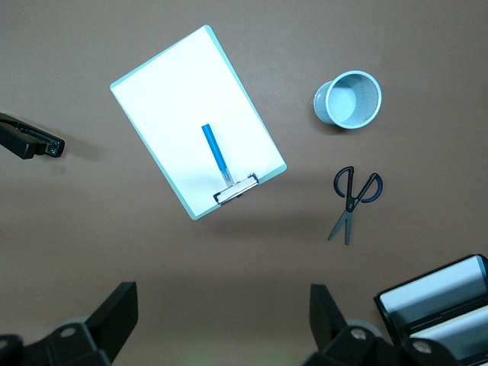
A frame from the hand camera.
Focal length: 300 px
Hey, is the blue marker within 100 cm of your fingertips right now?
yep
